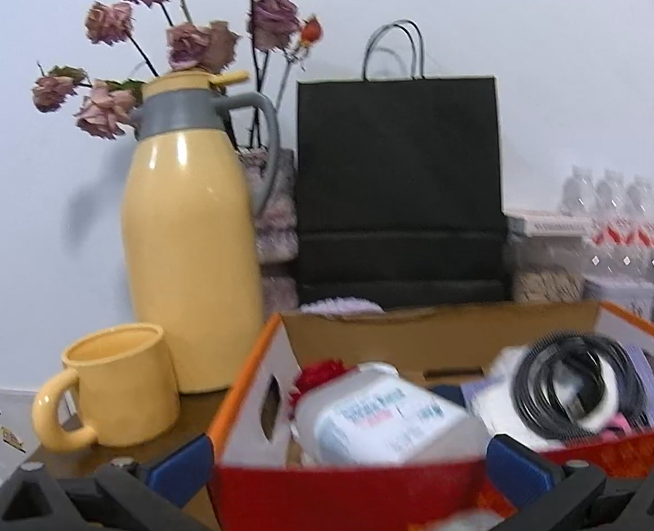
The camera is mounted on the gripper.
<question>Is the flask @ (190, 246) nearer to the camera than the spot at pixel (272, 483), or the other way round?
a) the spot at pixel (272, 483)
b) the flask @ (190, 246)</question>
<answer>a</answer>
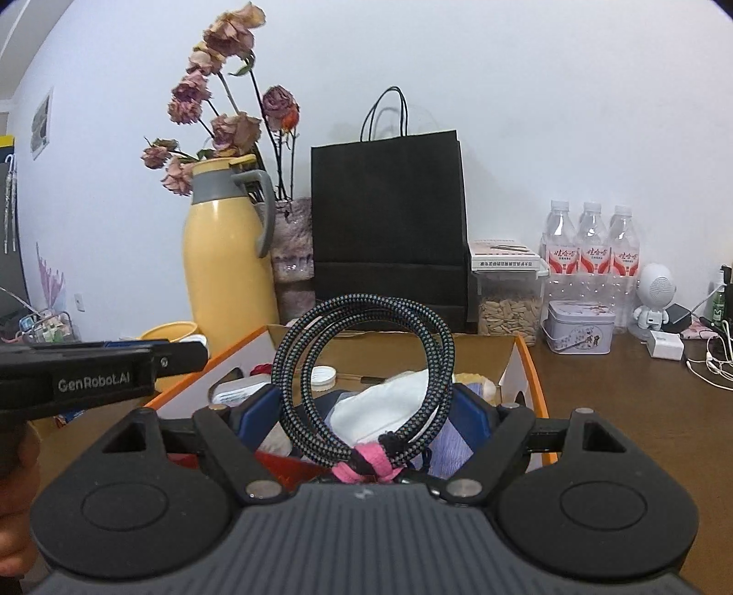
<question>Is the spot at pixel (347, 173) nearer to the camera than the spot at pixel (586, 425), or the other way round?
a) the spot at pixel (586, 425)
b) the spot at pixel (347, 173)</question>
<answer>a</answer>
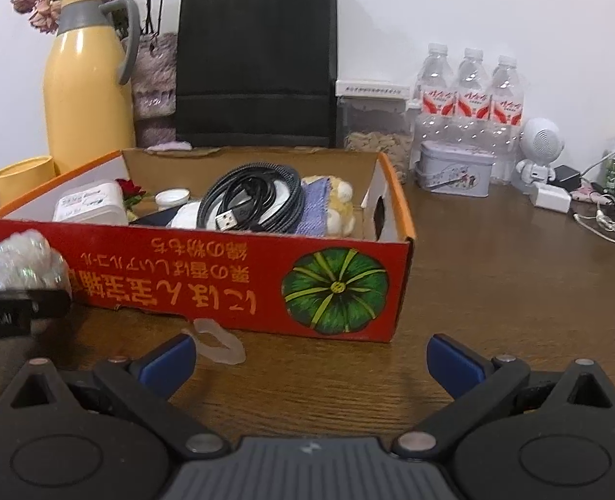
<question>Is the spot at pixel (372, 156) nearer to the camera than the wooden table @ (508, 287), or the other way round?
a) the wooden table @ (508, 287)
b) the spot at pixel (372, 156)</question>
<answer>a</answer>
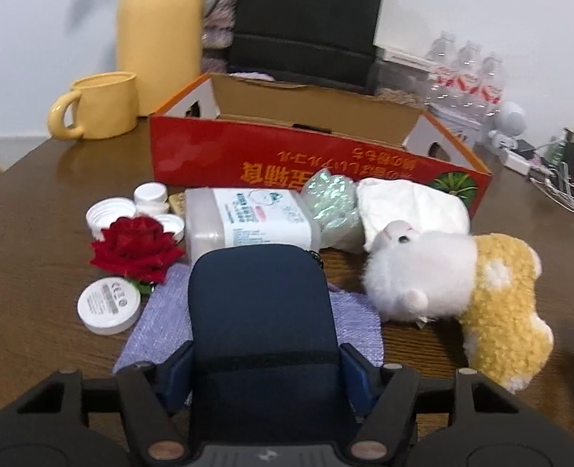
<question>Is the yellow jug @ (159, 39) nearer to the camera than the navy zip case @ (261, 304), or the other way round?
a) the navy zip case
b) the yellow jug</question>
<answer>a</answer>
